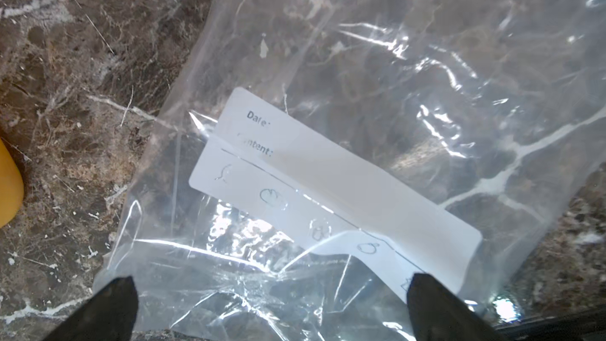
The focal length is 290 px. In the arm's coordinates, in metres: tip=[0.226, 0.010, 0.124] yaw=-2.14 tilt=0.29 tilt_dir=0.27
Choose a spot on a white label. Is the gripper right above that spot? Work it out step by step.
White label: pixel (268, 165)
Going straight down, the gripper lands at: (294, 209)
Offset right in the picture ≈ -0.015 m
Offset up in the picture ≈ 0.018 m
Picture right, in the arm's axes = (cos(yaw), sin(yaw)) = (cos(-2.14), sin(-2.14)) = (-0.539, -0.842)
Picture up, in the arm's axes = (-sin(yaw), cos(yaw)) = (0.842, -0.539)
Move = offset right × picture right + offset up × picture up = -0.015 × (-0.539, -0.842) + 0.018 × (0.842, -0.539) = (0.023, 0.003) m
New position = tip + move = (0.226, 0.010) + (0.023, 0.003) = (0.249, 0.013) m
Length of the move = √(0.023² + 0.003²) = 0.023 m
Lined up (within 0.02 m)? 0.023 ≥ 0.02, so no
